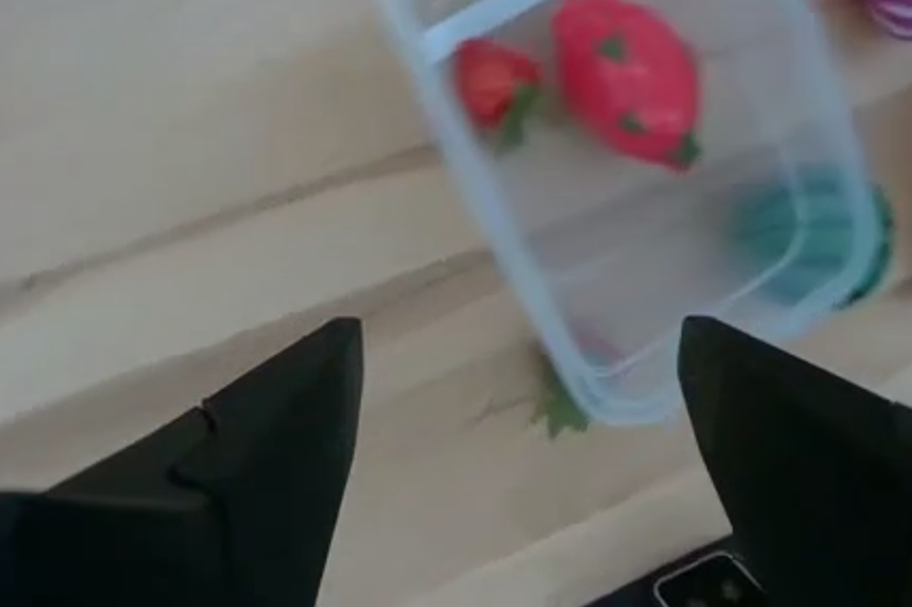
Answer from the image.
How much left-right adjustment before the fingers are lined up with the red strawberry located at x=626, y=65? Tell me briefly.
It comes to 1.8in right.
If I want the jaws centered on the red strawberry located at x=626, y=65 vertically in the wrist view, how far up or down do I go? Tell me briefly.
That's 1.1in up, gripper frame.
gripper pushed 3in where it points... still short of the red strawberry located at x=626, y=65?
yes
